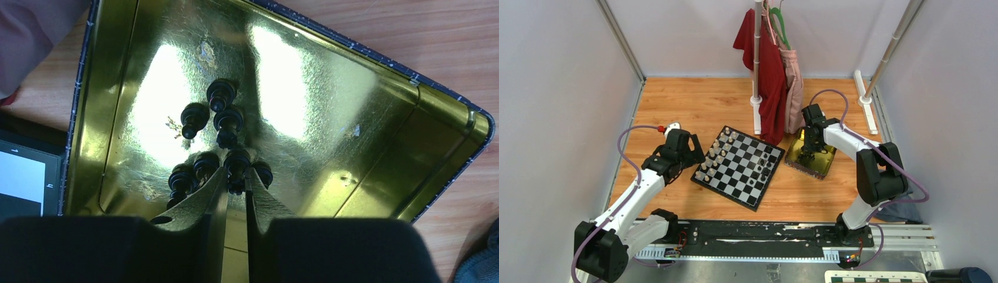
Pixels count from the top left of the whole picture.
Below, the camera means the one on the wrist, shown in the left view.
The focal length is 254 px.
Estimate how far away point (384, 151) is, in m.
0.17
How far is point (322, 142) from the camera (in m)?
0.17
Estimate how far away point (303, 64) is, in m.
0.14
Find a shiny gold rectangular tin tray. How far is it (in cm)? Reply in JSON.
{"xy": [283, 88], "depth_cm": 14.8}
